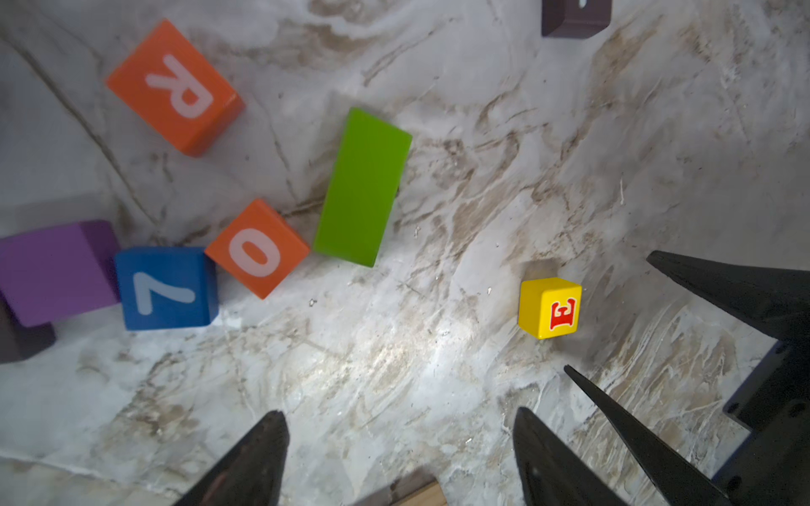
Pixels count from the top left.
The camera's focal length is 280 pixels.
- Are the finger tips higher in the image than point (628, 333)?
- No.
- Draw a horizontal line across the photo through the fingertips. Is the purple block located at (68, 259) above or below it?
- The purple block located at (68, 259) appears above the fingertips in the photo.
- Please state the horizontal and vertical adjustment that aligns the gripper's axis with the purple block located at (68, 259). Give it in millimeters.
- The alignment correction needed for the purple block located at (68, 259) in the end effector's frame is 119 millimeters left and 43 millimeters up.
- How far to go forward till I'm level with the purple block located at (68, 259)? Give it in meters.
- The along-axis distance from the fingertips to the purple block located at (68, 259) works out to 0.029 meters.
